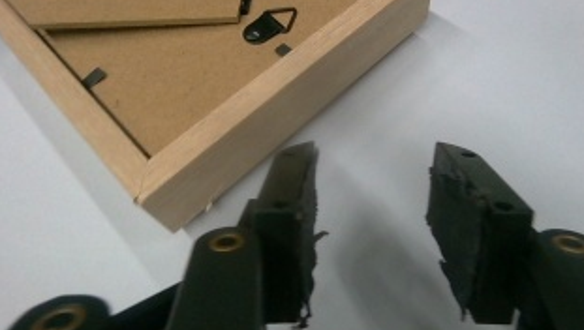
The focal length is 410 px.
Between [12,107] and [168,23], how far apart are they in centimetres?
7.9

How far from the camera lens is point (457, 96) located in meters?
0.141

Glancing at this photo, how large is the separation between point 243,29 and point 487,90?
88mm

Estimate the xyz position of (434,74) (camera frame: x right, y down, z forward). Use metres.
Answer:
(0.053, -0.034, 0.147)

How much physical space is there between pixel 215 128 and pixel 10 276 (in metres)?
0.082

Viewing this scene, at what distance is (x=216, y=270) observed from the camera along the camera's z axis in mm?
65

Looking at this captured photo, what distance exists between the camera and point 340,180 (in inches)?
5.20

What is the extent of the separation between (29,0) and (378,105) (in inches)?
4.80

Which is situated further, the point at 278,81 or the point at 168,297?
the point at 278,81

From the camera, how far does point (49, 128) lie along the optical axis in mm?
160

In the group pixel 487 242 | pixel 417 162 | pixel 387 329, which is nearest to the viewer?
pixel 487 242

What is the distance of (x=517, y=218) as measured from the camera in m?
0.064

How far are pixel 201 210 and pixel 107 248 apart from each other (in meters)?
0.033

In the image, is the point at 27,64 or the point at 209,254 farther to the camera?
the point at 27,64

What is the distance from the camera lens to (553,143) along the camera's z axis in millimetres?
127

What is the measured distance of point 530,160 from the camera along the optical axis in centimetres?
12.5

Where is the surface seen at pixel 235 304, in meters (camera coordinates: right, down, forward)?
(-0.008, 0.020, 0.059)

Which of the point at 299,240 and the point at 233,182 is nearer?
the point at 299,240

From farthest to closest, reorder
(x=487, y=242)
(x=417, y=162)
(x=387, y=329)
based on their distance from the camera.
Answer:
(x=417, y=162), (x=387, y=329), (x=487, y=242)

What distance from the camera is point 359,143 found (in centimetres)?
13.8

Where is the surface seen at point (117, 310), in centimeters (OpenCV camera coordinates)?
(-5.0, 4.2, 12.4)

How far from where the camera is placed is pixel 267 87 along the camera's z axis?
116mm

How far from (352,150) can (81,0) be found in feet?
0.336
